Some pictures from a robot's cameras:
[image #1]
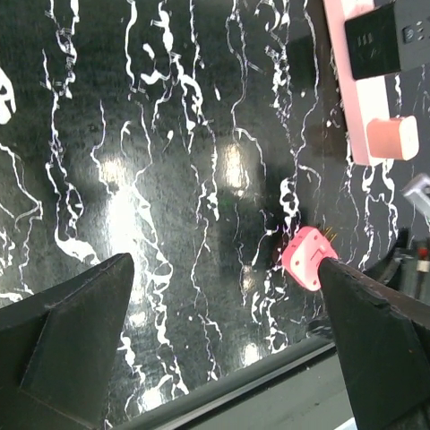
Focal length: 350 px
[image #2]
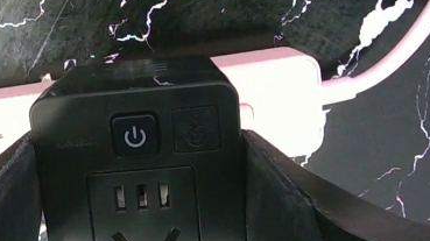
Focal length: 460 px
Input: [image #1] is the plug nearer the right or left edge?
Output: Right.
